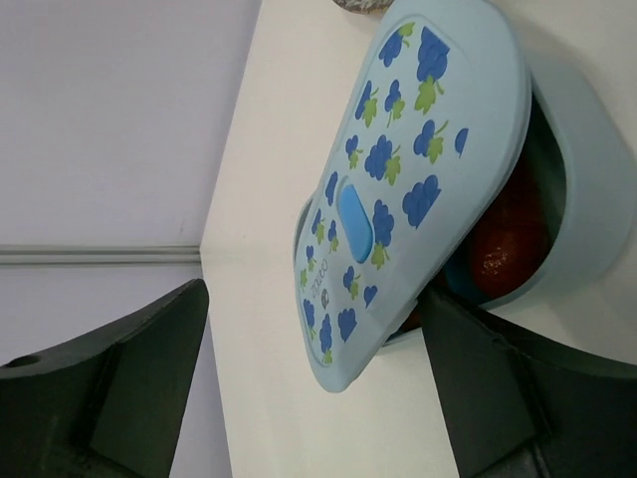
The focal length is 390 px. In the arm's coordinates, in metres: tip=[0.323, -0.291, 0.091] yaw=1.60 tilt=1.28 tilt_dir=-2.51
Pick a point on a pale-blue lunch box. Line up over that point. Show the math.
Pale-blue lunch box: pixel (589, 189)
Going straight down, the gripper lands at: (363, 291)
Offset right in the picture: about 0.074 m
Offset up in the picture: about 0.033 m
Picture right, in the arm's axes = (cos(yaw), sin(yaw)) = (cos(1.60), sin(1.60)) = (-0.029, 1.000)
Picture up, in the arm's axes = (-sin(yaw), cos(yaw)) = (-1.000, -0.029)
Move = offset right * picture right + offset up * picture up = 0.074 * (-0.029, 1.000) + 0.033 * (-1.000, -0.029) = (-0.035, 0.073) m
Target = tip + move = (0.323, -0.291) + (-0.035, 0.073) = (0.288, -0.218) m
Distance to move = sqrt((-0.035)^2 + 0.073^2) = 0.081 m
Already lined up (within 0.02 m)? 0.081 >= 0.02, so no
